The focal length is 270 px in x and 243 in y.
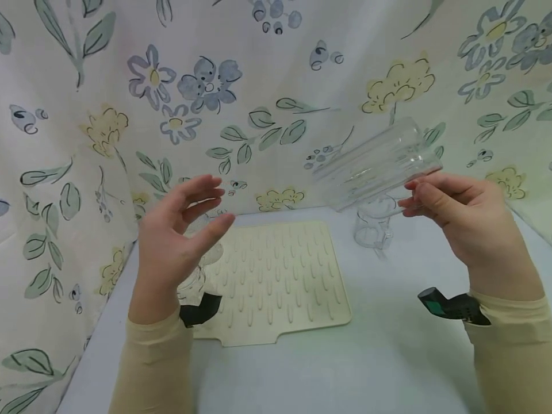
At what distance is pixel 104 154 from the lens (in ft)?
1.807

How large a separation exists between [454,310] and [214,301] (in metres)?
0.312

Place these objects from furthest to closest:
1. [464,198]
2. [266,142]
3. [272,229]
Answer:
[272,229] → [266,142] → [464,198]

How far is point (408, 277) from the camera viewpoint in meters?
0.588

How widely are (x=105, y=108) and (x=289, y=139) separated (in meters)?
0.357

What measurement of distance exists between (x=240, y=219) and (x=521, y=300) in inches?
24.02

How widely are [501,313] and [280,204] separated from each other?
53.3 centimetres

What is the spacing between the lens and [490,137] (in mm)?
636

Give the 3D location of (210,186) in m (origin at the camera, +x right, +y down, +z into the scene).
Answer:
(-0.088, -0.031, 0.362)

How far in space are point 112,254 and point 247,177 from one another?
370 millimetres

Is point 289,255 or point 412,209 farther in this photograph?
point 289,255

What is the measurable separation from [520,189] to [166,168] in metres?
0.864

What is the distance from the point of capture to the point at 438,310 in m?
0.337

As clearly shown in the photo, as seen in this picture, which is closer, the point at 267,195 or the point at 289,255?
the point at 289,255

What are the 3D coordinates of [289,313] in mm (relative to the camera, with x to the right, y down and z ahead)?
(26, 237, 539)

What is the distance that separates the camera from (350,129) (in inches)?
22.57

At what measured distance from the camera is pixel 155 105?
52.3 centimetres

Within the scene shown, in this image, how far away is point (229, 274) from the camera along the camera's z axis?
625mm

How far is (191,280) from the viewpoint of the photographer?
0.479 metres

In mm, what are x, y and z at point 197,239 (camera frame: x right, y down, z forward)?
(-85, 38, 291)

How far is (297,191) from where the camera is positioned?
2.335 feet

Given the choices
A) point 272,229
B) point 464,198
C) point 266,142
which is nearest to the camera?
point 464,198

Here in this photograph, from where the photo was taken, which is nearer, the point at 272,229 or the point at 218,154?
the point at 218,154
